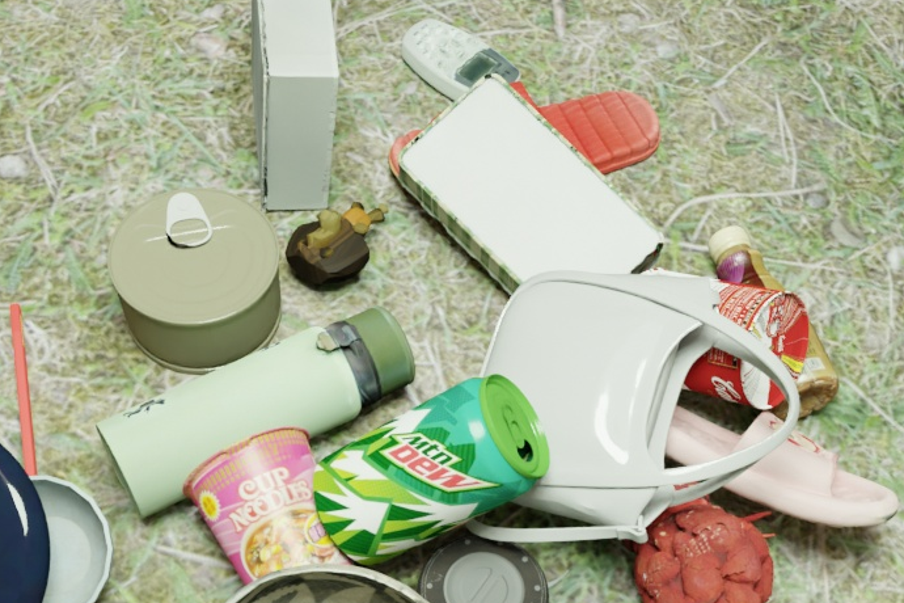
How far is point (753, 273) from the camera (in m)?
0.92
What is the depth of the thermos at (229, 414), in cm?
87.9
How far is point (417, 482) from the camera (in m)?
0.76
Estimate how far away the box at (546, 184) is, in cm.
96.1
